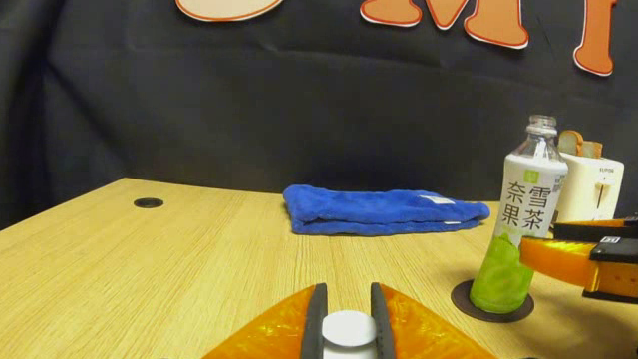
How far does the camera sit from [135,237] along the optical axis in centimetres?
41.0

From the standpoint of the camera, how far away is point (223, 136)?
0.653 meters

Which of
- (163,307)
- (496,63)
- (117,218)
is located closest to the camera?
(163,307)

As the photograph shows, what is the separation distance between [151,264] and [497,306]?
398 mm

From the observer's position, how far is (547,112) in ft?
1.740

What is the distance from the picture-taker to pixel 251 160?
675 mm

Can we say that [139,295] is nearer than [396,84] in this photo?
Yes

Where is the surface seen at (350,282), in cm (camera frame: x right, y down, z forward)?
(3.6, 14.1, 36.4)

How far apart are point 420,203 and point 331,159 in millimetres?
218

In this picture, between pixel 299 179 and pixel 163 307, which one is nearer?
pixel 163 307

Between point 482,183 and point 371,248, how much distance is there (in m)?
0.356

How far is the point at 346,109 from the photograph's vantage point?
2.051 ft

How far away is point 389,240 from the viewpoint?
1.614ft

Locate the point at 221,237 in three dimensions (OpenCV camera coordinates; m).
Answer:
(-0.148, 0.103, 0.465)

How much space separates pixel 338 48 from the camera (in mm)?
579

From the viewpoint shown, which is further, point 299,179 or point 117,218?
point 299,179

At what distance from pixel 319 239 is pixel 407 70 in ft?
1.337

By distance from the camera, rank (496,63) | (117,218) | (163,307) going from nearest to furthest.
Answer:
(163,307)
(117,218)
(496,63)

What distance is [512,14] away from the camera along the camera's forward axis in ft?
1.637

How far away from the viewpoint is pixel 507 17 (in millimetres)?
504

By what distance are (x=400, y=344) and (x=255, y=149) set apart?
0.605 m

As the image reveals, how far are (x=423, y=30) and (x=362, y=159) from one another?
1.090 feet

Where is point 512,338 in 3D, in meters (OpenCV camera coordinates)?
(0.174, 0.175, 0.223)
